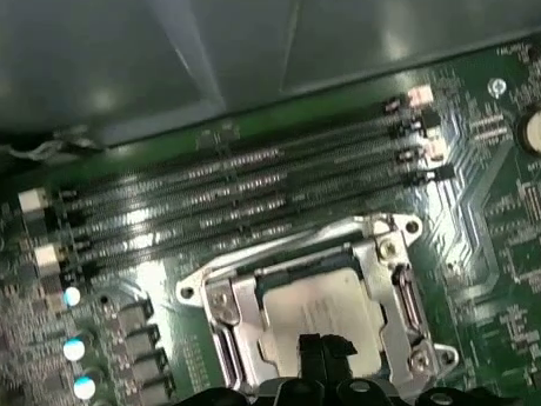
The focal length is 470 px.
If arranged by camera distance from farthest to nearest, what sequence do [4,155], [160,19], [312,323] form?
[312,323] > [4,155] > [160,19]

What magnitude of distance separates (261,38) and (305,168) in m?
0.083

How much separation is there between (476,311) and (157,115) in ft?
0.496

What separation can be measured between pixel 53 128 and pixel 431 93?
5.32 inches

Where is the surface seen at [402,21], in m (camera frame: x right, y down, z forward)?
(0.037, -0.051, 0.127)

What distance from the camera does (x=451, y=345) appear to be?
0.192 metres

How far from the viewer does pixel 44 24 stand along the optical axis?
0.079 m

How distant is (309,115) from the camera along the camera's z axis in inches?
7.36

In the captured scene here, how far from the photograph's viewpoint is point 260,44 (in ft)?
0.375

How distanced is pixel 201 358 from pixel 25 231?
0.085m

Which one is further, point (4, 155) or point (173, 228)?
point (173, 228)

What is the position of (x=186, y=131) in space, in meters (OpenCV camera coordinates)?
(-0.033, -0.029, 0.187)

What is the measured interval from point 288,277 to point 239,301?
2.1cm

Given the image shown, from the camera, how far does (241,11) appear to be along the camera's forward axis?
3.61 inches

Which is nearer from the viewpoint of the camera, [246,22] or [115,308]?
[246,22]

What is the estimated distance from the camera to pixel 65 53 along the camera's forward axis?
94mm

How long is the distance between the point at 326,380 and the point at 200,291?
7.6 centimetres

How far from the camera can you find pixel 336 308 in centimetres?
18.3

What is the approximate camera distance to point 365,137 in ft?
0.614

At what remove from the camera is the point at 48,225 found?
0.556ft

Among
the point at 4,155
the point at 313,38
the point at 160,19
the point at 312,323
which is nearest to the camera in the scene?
the point at 160,19

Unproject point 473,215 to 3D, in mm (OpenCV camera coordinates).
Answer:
(85, 5, 191)

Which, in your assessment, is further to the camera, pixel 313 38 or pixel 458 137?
pixel 458 137
